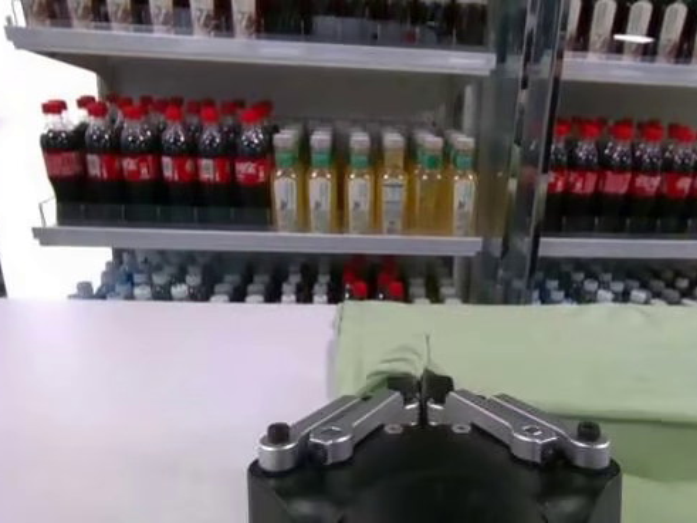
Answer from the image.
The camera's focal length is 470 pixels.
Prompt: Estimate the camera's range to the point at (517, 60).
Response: ~0.813 metres

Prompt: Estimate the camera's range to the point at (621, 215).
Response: ~0.981 metres

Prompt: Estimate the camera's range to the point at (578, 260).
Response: ~1.217 metres

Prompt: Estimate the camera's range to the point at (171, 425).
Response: ~0.283 metres

